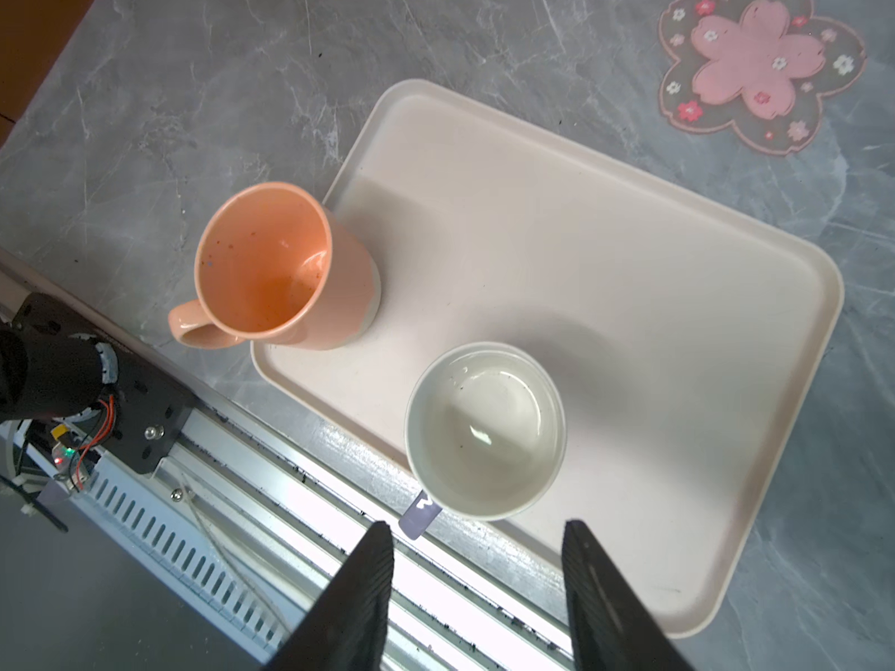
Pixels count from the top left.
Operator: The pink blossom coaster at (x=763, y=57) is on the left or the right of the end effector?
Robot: right
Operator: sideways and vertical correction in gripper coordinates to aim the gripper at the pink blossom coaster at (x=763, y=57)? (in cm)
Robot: 23.5cm to the right; 13.1cm up
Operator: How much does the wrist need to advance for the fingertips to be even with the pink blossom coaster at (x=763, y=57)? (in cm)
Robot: 29.6cm
